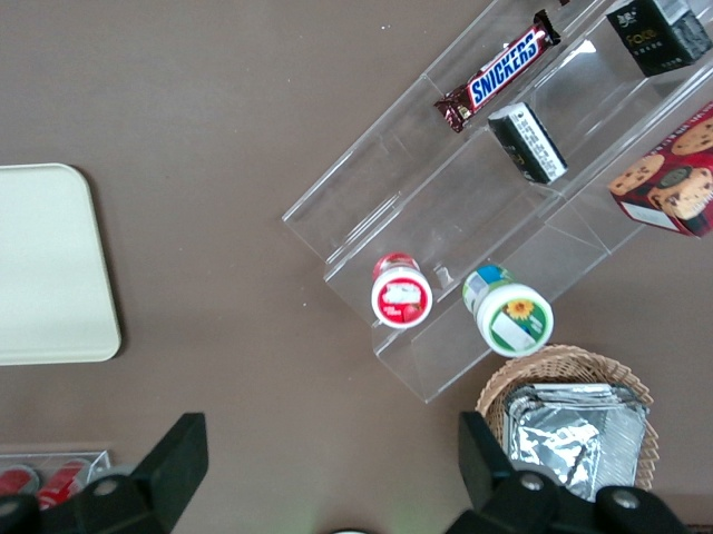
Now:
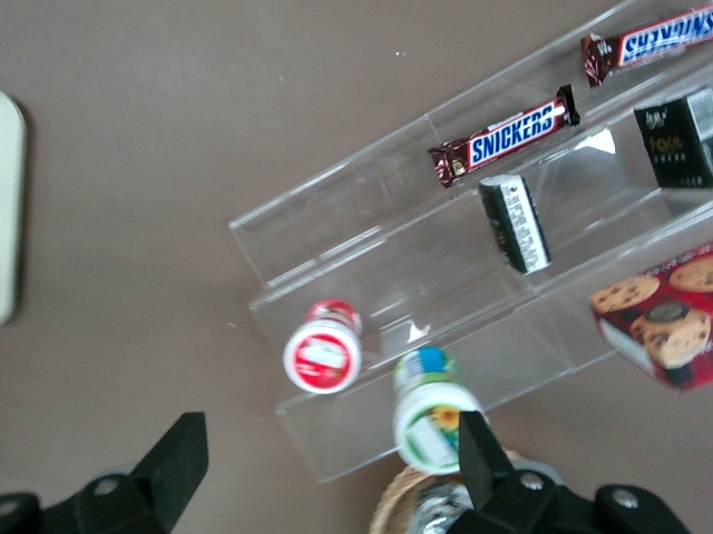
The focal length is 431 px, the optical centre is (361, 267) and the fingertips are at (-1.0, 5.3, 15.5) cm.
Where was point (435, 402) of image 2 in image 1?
[506, 300]
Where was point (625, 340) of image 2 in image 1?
[646, 210]
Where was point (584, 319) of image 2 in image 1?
[608, 207]
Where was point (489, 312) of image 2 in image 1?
[524, 225]
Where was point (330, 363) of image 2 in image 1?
[409, 300]
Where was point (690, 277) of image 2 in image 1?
[688, 144]
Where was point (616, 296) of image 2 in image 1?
[630, 178]
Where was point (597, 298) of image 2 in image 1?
[615, 185]
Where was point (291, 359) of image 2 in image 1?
[377, 306]
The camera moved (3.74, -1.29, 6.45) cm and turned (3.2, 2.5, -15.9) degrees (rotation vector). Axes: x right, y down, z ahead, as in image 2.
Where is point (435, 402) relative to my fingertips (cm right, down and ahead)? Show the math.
In image 1: (506, 300)
Lens distortion: small
With the camera's turn undone = (506, 300) rotated by (-3.2, -2.5, 15.9) degrees = (469, 359)
Shift in y = 359 − 402 = -43 px
Pixels from centre = 359 − 267 = 92 px
Depth = (focal length × move down − pixels from centre × move ahead) / shift = (431 × (-1.29) − 92 × 6.45) / (-43) = (-555.99 − 593.4) / (-43) = -1149.39 / (-43) = 26.7 cm
Right of the camera = (x − centre x) × depth / focal length = (435 − 361) × 26.7 / 431 = 4.6 cm
Down from the camera = (y − centre y) × depth / focal length = (402 − 267) × 26.7 / 431 = 8.4 cm
From the fingertips = (right, down, depth) − fingertips = (4.6, 8.4, 26.7) − (-1.0, 5.3, 15.5) = (5.6, 3.1, 11.2) cm
If I closed now, would that point be between the fingertips? no
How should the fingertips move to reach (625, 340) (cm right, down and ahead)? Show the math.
In image 1: (646, 210)
Lens distortion: small
With the camera's turn undone = (646, 210) rotated by (-3.2, -2.5, 15.9) degrees = (621, 311)
Shift in y = 311 − 340 = -29 px
Pixels from centre = 311 − 267 = 44 px
Depth = (focal length × move down − pixels from centre × move ahead) / shift = (431 × (-1.29) − 44 × 6.45) / (-29) = (-555.99 − 283.8) / (-29) = -839.79 / (-29) = 29.0 cm
Right of the camera ≈ 18.0 cm
Down from the camera ≈ 5.0 cm
From the fingertips = (right, down, depth) − fingertips = (18.0, 5.0, 29.0) − (-1.0, 5.3, 15.5) = (19.0, -0.3, 13.5) cm
If I closed now, would that point be between the fingertips? no
